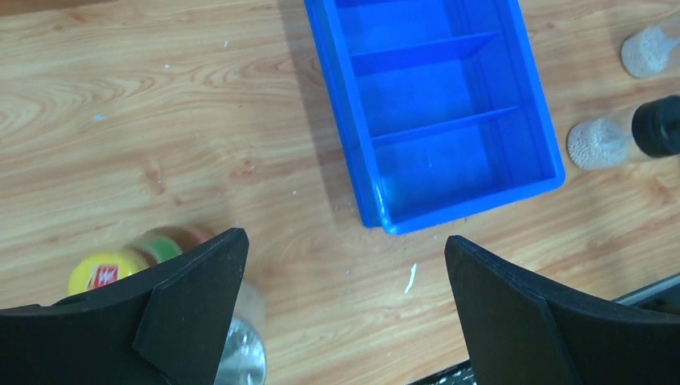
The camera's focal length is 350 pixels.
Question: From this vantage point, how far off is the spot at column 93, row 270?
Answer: 16.0cm

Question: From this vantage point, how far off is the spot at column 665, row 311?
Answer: 43.7cm

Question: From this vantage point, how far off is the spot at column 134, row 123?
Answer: 34.3cm

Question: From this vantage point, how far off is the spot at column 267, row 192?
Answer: 36.5cm

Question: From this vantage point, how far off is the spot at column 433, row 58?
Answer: 39.3cm

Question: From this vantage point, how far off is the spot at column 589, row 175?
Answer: 45.1cm

